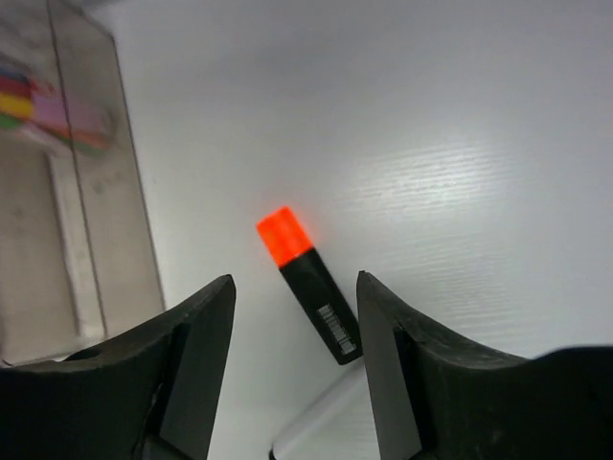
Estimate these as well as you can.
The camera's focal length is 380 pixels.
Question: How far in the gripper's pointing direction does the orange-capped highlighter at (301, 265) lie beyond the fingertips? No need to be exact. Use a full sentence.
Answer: Looking down the gripper's axis, the fingertips are behind the orange-capped highlighter at (301, 265) by 6cm.

